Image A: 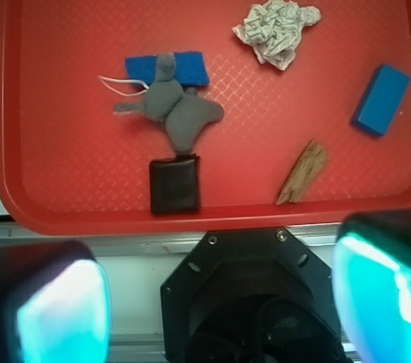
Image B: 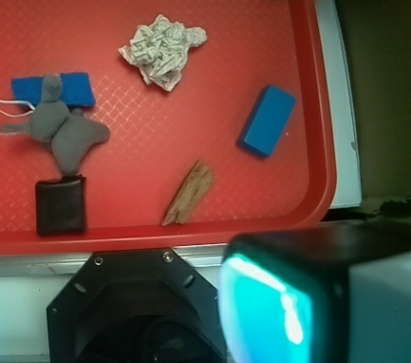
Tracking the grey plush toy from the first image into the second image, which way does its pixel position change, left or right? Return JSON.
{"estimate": "left"}

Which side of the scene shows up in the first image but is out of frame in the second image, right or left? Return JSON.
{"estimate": "left"}

